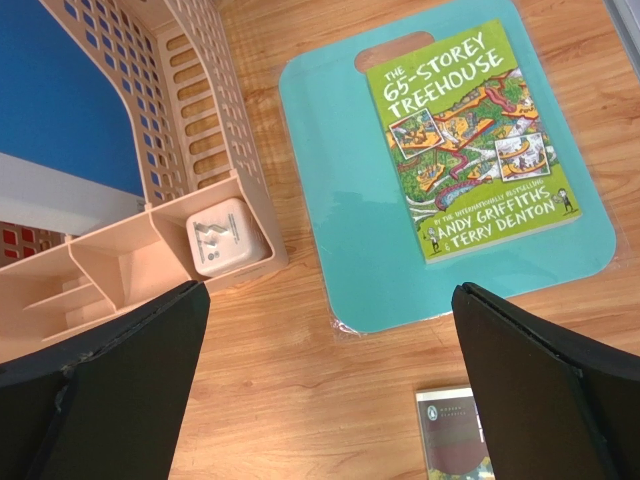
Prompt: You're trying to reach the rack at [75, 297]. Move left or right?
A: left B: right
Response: A: left

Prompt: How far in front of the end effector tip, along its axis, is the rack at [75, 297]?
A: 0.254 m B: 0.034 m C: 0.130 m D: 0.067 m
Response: C: 0.130 m

